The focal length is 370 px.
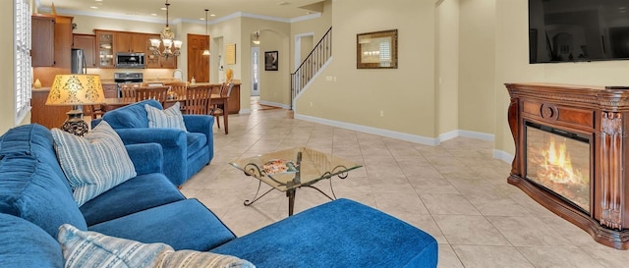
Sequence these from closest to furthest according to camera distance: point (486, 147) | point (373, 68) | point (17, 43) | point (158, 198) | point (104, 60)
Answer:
point (158, 198) < point (17, 43) < point (486, 147) < point (373, 68) < point (104, 60)

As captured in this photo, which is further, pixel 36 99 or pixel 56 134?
pixel 36 99

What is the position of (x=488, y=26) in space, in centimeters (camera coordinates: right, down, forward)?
(303, -188, 639)

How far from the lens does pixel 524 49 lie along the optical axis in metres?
4.34

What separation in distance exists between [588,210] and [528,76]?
2.03 meters

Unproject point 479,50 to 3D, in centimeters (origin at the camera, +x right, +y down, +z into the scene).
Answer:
(295, -150, 660)

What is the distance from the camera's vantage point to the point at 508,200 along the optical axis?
342 centimetres

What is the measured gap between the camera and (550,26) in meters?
3.71

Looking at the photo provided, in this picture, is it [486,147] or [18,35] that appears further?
[486,147]

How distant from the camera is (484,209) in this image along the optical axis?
10.5ft

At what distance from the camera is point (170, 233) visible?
1643 mm

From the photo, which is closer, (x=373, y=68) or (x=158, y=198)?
(x=158, y=198)

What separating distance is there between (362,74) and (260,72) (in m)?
6.70

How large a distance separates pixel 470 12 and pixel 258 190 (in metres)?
5.26

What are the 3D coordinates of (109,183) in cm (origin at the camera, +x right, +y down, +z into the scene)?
(-128, 31, 229)

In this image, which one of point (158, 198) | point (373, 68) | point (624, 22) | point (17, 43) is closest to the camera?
point (158, 198)

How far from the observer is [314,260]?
131 centimetres

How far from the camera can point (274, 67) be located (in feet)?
41.8

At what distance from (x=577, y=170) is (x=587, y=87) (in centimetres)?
70

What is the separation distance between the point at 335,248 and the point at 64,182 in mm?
1440

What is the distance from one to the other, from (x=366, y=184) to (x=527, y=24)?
262cm

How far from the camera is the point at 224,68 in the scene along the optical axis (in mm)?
11195

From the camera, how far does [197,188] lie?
3805 millimetres
